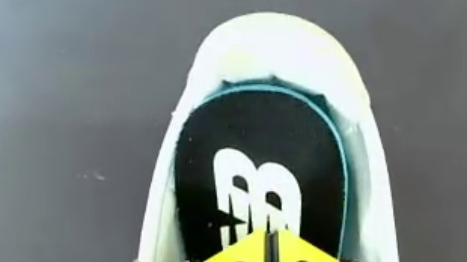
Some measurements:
What width must the gripper clear to close on the insole?

5.6 cm

Where along the depth axis is the insole, counting from the camera?

9.9 cm

